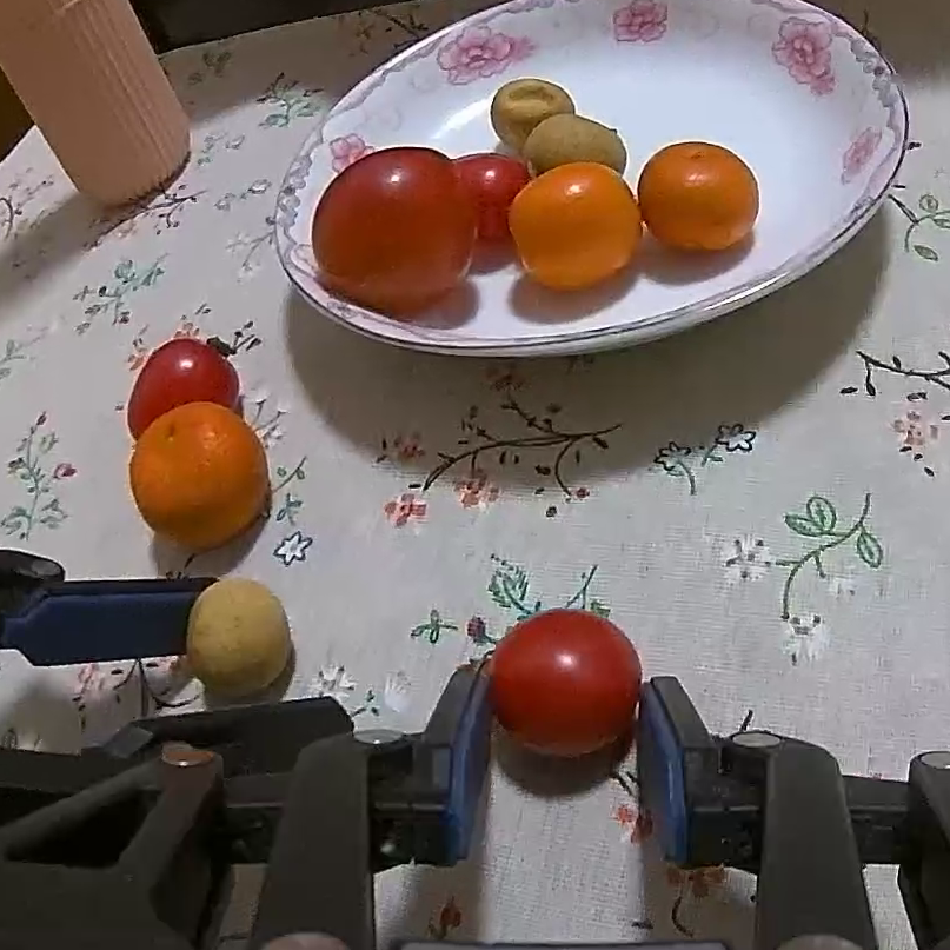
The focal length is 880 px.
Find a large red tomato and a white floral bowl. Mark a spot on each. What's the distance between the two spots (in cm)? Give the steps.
Large red tomato: at (562, 677), depth ≈ 13.6 cm
White floral bowl: at (751, 72), depth ≈ 25.5 cm
Gap in the image plane ≈ 17.5 cm
Depth gap = 25.5 - 13.6 = 11.9 cm
Total distance = sqrt(gap in the image plane^2 + depth gap^2) = sqrt(17.5^2 + 11.9^2) = 21.2 cm
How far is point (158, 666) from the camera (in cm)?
19.8
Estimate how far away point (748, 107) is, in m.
0.252
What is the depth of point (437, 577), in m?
0.196
